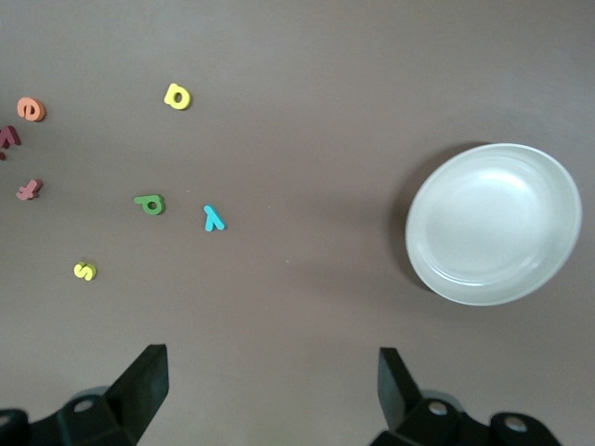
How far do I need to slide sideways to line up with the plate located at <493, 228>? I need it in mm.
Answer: right by 248
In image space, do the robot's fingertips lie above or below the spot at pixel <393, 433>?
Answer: above
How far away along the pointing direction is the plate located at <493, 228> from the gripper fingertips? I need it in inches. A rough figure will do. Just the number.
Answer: 11
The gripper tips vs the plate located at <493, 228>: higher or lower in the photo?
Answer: lower
